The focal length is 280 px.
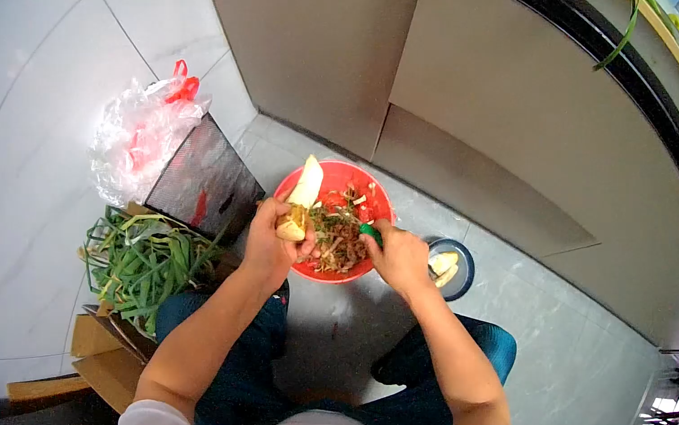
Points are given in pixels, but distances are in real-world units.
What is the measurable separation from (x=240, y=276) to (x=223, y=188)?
357 mm

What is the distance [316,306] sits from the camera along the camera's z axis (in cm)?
81.5

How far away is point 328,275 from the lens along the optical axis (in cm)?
60.7

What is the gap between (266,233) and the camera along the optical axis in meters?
0.315

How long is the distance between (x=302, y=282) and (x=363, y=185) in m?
0.367

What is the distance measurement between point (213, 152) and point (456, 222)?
2.593 ft

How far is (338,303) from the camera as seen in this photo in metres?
0.822

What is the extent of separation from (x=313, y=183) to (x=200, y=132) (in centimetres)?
23.4

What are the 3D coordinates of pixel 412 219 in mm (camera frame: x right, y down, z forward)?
(256, 27, 944)

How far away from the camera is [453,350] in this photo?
32.0cm

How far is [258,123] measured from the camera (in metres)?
0.967

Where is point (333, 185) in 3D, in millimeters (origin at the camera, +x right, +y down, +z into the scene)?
(-15, -72, 730)

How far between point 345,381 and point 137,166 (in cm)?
81.1

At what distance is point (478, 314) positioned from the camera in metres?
0.850

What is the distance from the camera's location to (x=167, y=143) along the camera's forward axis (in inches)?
14.58

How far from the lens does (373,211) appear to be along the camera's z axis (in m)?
0.672

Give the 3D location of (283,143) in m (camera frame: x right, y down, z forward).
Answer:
(-0.202, -0.246, 0.959)

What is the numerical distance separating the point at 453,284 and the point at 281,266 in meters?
0.632
